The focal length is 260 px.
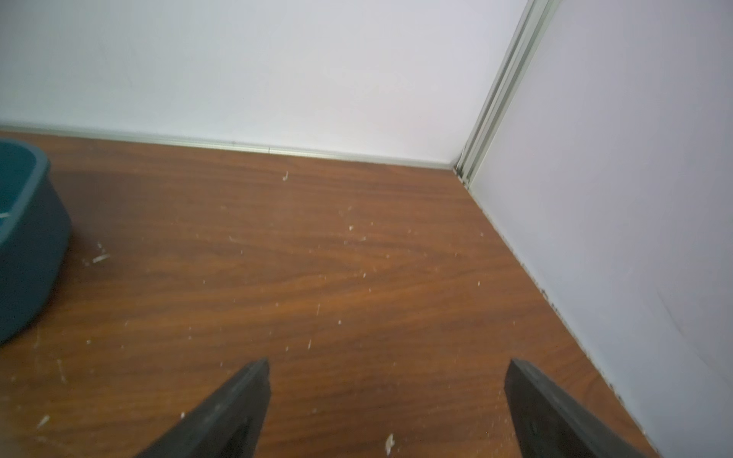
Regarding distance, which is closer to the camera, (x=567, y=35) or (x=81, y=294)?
(x=81, y=294)

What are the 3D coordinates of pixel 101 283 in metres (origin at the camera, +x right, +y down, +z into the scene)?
(-0.230, 0.043, 0.215)

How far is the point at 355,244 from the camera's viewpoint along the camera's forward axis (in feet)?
1.05

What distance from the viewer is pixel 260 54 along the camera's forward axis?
351 millimetres

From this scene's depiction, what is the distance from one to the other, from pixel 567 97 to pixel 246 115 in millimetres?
463

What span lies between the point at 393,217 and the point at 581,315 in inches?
10.32

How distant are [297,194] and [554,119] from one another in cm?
38.5

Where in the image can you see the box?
(28, 237)

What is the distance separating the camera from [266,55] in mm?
353

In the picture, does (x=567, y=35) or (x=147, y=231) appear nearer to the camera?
(x=147, y=231)

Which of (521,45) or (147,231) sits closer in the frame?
(147,231)

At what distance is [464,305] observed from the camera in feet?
0.95

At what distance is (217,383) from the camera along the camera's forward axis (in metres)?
0.18

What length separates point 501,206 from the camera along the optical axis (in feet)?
1.49

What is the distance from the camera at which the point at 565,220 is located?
1.135ft

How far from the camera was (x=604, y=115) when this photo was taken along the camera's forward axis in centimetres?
30.8

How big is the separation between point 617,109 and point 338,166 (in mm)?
381

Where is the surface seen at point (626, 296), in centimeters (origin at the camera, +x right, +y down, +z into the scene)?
(27.0, 6.8, 27.6)
